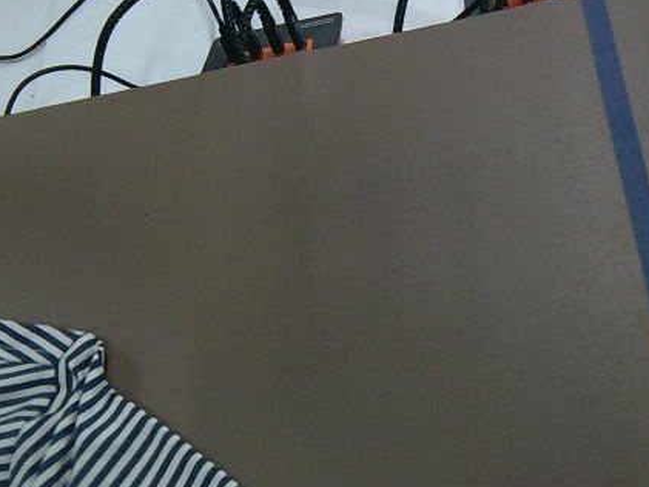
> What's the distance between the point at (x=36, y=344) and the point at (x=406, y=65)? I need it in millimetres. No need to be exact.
207
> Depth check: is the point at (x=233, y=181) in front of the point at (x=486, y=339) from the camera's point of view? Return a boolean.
false
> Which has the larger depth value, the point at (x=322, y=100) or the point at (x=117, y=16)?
point at (x=117, y=16)
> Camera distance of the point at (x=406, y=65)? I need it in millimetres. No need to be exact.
333
